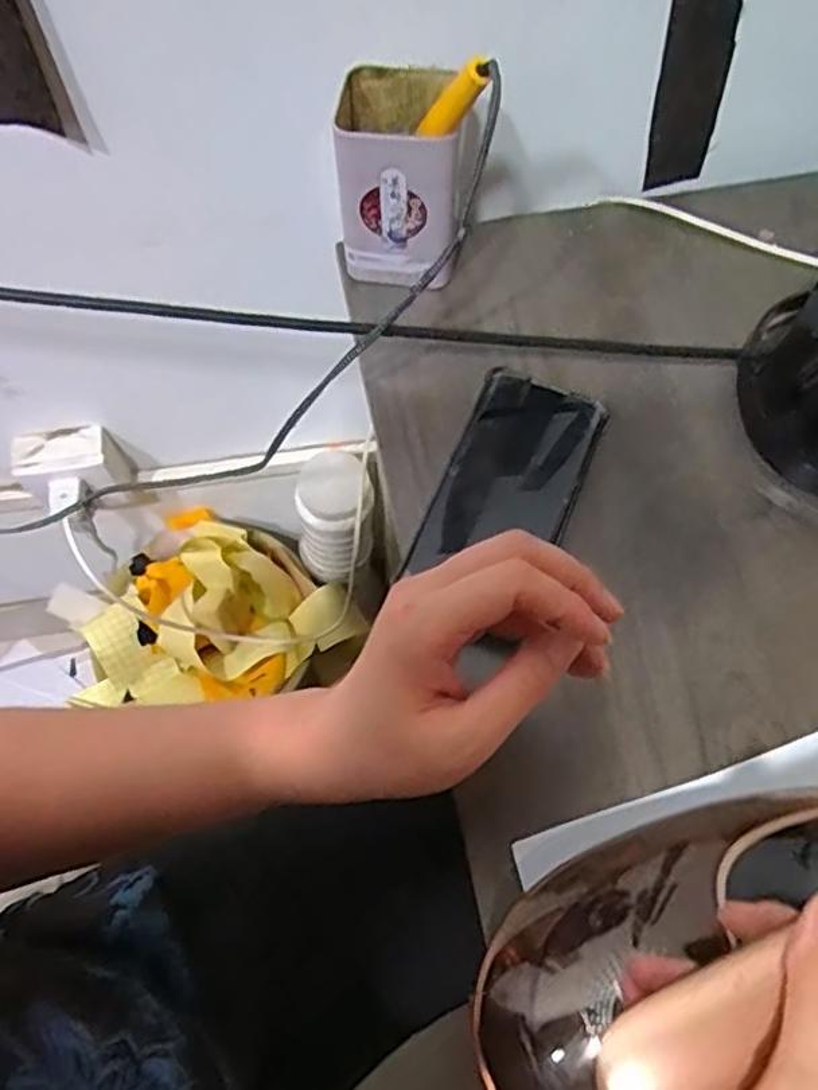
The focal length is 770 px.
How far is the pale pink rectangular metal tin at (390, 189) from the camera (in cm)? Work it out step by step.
Endpoints: (400, 67), (393, 284)
Real span ≈ 13.6 cm
Apparent span = √((400 - 393)² + (284 - 67)²) = 217 px
Depth = focal length · real span / apparent span = 770 · 13.6 / 217 = 48.3 cm
